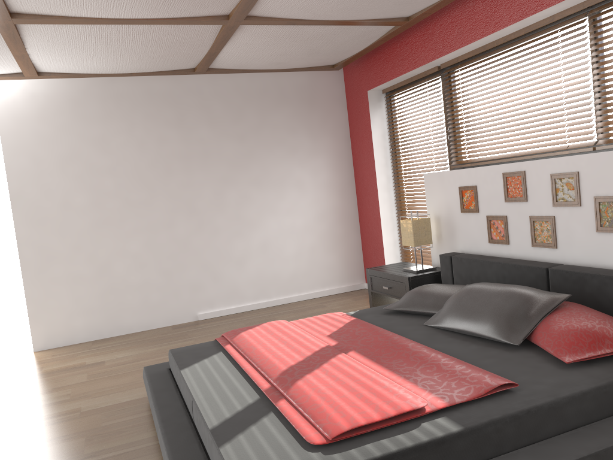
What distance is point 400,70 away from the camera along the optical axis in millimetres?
4778

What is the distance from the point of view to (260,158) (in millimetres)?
5519

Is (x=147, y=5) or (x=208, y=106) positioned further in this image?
(x=208, y=106)

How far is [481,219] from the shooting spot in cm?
388

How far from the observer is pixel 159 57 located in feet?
13.6

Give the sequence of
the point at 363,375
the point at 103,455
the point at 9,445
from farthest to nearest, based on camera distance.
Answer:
1. the point at 9,445
2. the point at 103,455
3. the point at 363,375

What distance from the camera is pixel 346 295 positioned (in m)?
5.73

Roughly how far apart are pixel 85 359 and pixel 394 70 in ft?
12.1

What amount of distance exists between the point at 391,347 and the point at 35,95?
3967mm

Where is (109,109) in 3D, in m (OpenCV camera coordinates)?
(-1.85, -1.13, 4.98)

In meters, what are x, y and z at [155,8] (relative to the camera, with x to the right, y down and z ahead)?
(-0.89, -1.31, 3.13)

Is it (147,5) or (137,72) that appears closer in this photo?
(147,5)

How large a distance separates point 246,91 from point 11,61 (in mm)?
2191

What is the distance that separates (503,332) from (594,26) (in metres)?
1.97

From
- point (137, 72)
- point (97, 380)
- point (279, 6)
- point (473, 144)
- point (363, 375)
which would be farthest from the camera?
point (137, 72)

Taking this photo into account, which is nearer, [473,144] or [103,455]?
[103,455]

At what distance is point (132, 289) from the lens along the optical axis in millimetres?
5101

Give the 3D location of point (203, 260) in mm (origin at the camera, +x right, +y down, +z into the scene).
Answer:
(-1038, 304, 5336)

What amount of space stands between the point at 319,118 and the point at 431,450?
4449 millimetres

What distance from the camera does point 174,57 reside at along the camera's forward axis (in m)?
4.23

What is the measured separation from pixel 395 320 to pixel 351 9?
6.76 ft

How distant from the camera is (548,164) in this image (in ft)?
10.6

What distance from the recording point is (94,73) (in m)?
4.56
